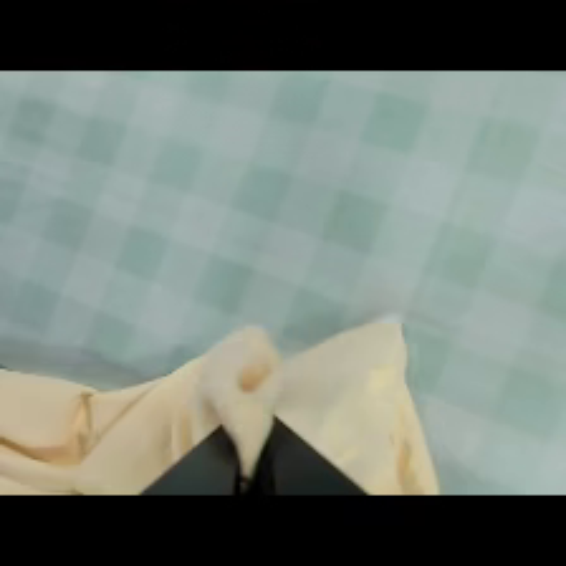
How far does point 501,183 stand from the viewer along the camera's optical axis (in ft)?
1.293

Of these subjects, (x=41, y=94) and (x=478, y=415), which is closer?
(x=478, y=415)

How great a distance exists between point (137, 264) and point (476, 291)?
262mm

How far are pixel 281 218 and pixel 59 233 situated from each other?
0.662 feet

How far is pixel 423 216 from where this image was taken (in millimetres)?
408

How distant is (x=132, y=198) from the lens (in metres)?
0.486

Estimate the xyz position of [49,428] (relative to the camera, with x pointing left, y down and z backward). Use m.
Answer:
(0.135, 0.078, -0.398)

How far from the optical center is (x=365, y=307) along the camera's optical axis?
1.368 ft

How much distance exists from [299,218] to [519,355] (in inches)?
7.08

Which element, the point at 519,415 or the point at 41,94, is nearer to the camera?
the point at 519,415

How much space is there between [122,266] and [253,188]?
129mm

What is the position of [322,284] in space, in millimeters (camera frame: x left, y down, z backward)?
(-57, -23, -429)

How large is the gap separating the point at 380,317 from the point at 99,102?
30.4 cm

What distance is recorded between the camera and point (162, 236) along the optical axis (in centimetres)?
47.4

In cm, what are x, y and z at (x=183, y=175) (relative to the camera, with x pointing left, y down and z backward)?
(5.1, -11.3, -47.1)

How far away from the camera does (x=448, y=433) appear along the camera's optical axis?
0.393m

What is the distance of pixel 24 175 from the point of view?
524 mm

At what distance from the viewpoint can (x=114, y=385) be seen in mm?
475

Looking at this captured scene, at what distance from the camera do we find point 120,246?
487 millimetres

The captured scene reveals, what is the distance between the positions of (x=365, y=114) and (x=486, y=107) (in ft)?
0.270
